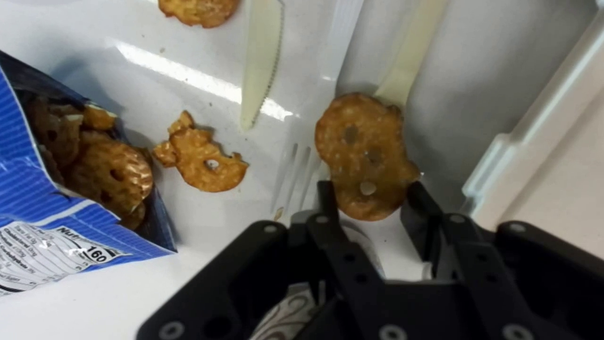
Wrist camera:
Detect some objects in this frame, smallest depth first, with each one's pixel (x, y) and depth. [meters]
1. clear plastic fork: [299, 161], 0.183 m
2. blue snack bag: [48, 233], 0.185 m

